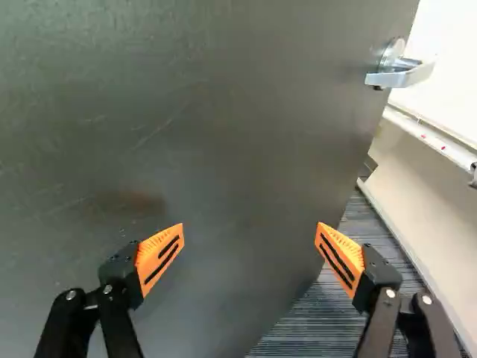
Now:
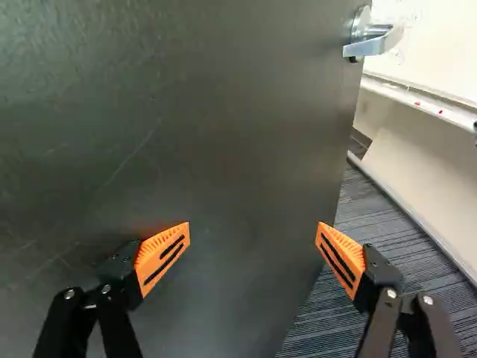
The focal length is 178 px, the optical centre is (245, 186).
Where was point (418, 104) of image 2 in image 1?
[424, 136]
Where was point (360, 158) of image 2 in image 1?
[363, 180]
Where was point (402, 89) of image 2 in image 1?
[413, 120]
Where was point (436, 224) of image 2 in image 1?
[423, 257]
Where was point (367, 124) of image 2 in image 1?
[376, 149]
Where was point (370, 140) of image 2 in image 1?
[376, 164]
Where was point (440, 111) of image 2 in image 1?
[443, 147]
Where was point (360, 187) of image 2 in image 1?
[357, 208]
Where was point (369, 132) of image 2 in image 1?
[376, 156]
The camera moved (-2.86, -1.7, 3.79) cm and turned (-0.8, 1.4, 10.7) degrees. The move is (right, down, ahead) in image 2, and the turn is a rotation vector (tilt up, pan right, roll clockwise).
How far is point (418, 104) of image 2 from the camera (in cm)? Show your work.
In image 1: (424, 136)
Lens distortion: too large to triangulate
Depth ≈ 74.2 cm
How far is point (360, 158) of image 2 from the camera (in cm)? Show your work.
In image 1: (363, 180)
Lens distortion: small
Corrected for the turn = (363, 180) rotated by (0.8, -1.4, -10.7) degrees = (354, 157)
Disparity in x = 354 - 360 = -6 px, too small to triangulate
Depth ≈ 157.3 cm
